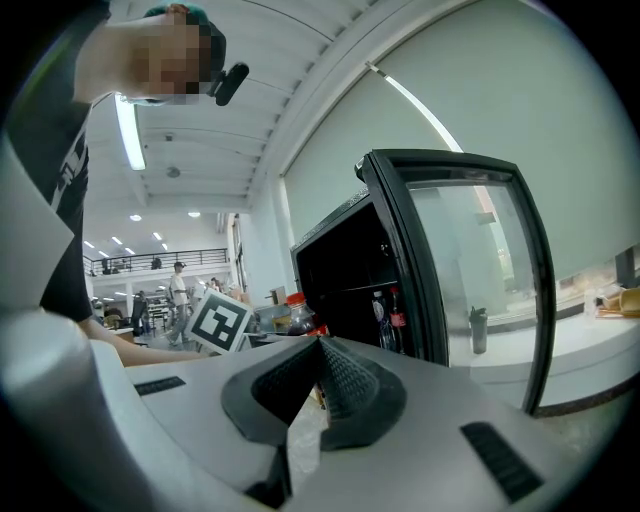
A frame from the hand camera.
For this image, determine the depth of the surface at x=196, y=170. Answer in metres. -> 1.83 m
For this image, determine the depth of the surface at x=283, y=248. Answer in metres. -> 1.88 m
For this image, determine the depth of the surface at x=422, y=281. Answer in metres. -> 0.13 m
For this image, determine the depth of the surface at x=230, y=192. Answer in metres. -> 2.65 m
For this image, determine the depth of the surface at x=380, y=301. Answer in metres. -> 0.53 m
